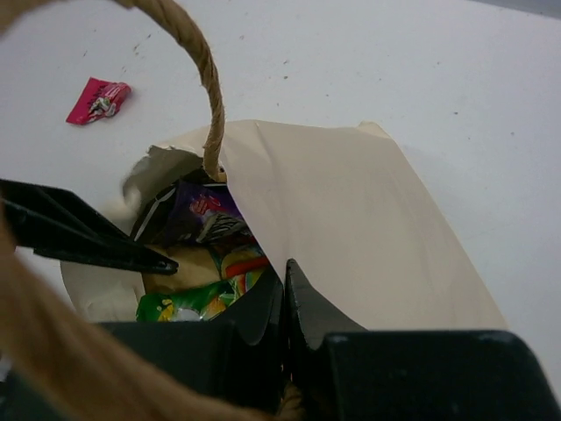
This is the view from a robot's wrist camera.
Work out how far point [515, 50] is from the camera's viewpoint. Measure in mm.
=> ~473 millimetres
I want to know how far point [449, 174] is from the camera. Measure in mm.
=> ~443 millimetres
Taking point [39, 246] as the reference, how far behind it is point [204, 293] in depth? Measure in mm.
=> ~125 millimetres
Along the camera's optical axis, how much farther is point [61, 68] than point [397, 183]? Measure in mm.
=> ~158 millimetres
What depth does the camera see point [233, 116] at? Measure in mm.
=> ~510 millimetres
